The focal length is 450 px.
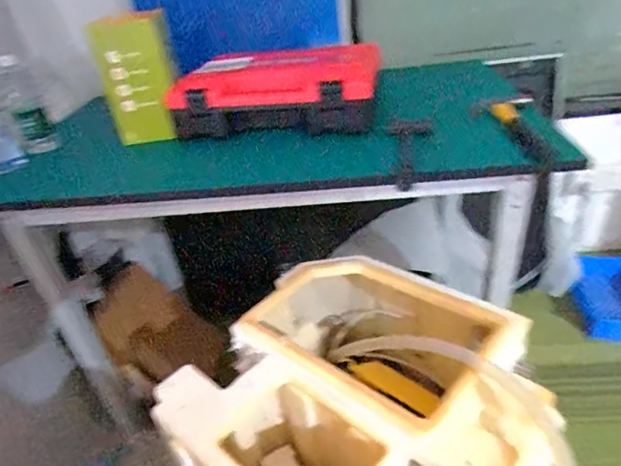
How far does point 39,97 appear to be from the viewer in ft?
3.440

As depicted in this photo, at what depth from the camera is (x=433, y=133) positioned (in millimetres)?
832

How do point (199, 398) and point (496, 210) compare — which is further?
point (496, 210)

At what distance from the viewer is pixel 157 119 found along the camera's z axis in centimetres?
84.1

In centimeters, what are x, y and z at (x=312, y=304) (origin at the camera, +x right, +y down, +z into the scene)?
(0.3, 12.3, 78.1)

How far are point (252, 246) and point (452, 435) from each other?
3.248 ft

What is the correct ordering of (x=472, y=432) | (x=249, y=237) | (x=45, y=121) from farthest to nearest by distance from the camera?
(x=249, y=237) > (x=45, y=121) > (x=472, y=432)

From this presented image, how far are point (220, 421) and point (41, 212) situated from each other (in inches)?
19.77

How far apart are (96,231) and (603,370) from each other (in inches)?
52.66

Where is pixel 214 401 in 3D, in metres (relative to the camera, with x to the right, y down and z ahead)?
(-0.111, 0.195, 0.525)

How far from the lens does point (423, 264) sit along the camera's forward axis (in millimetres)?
1259

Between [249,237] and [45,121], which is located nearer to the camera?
[45,121]

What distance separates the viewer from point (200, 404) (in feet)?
1.724

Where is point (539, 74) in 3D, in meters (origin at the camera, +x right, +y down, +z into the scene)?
(0.617, -0.427, 1.225)

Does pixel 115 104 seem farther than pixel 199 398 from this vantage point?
Yes

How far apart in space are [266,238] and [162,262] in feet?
1.009

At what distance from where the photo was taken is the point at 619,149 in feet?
4.532

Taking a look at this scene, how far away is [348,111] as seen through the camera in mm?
791

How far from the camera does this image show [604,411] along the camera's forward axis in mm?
1105

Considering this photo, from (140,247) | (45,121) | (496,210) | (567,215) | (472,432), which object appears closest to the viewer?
(472,432)

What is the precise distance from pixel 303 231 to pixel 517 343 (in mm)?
922

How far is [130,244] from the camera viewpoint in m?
1.186

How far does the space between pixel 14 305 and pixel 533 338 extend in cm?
134.7
